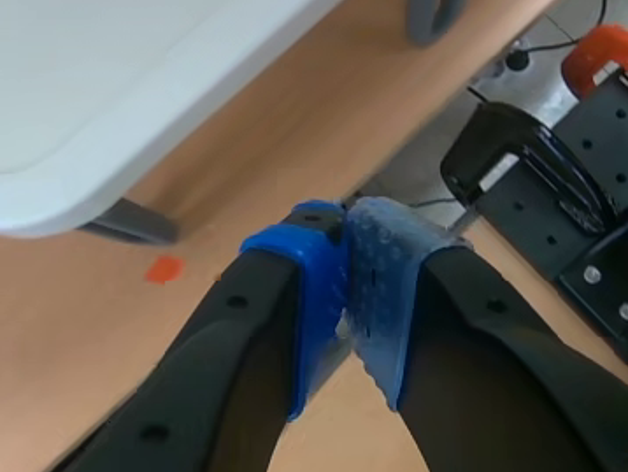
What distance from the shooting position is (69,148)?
265mm

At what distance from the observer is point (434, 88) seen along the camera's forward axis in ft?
1.61

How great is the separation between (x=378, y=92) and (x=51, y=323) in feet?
0.94

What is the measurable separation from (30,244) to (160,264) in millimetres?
101

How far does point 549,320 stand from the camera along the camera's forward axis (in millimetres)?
448

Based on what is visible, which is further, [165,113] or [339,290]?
[165,113]

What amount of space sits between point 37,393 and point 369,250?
0.43 meters

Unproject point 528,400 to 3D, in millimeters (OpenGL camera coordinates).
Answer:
(24, -18, -79)

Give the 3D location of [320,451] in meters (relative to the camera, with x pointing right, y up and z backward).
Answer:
(0.004, -0.141, -0.456)

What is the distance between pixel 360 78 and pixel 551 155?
5.68 inches

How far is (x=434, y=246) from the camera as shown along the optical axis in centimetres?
10.9

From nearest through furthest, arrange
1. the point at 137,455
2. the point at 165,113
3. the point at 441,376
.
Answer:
the point at 137,455 → the point at 441,376 → the point at 165,113

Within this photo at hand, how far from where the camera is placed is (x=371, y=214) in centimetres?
12.5

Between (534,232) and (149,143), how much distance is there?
0.902 ft

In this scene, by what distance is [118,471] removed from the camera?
6.5 cm

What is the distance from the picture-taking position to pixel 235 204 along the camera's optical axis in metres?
0.49

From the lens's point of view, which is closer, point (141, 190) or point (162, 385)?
point (162, 385)

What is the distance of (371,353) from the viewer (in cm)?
12.6

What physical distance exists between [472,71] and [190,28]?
278mm

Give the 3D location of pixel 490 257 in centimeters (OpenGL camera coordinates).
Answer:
(11.4, -1.3, -45.5)

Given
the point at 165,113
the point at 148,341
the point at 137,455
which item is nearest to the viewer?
the point at 137,455

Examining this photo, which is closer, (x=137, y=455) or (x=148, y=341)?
(x=137, y=455)

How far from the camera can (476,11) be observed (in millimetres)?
493
